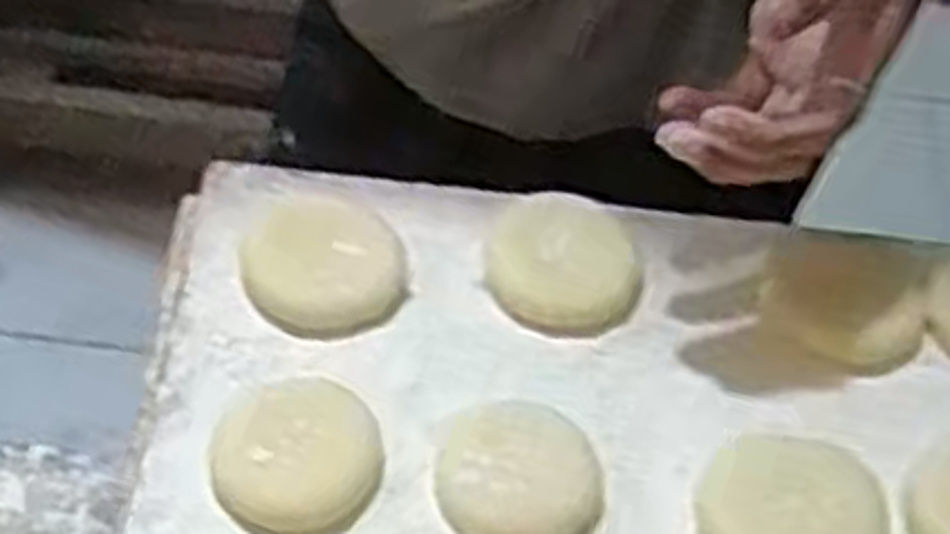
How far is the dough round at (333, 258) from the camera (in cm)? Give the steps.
Endpoints: (238, 266), (406, 266)
Real size ≈ 7.1 cm
Size in pixels = 406 - 238 = 168 px
Focal length ≈ 1430 px
Depth = focal length * real size / size in pixels = 1430 * 7.1 / 168 = 60.4 cm
